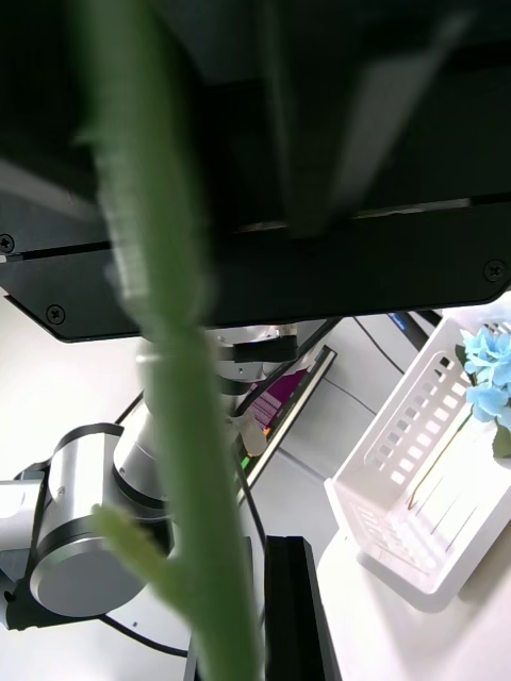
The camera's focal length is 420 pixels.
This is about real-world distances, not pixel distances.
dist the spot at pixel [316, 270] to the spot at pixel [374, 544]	51 centimetres.
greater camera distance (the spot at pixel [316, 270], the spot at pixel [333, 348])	The spot at pixel [333, 348].
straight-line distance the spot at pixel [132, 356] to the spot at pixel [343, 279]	230 centimetres.
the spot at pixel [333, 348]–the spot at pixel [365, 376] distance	23 centimetres.
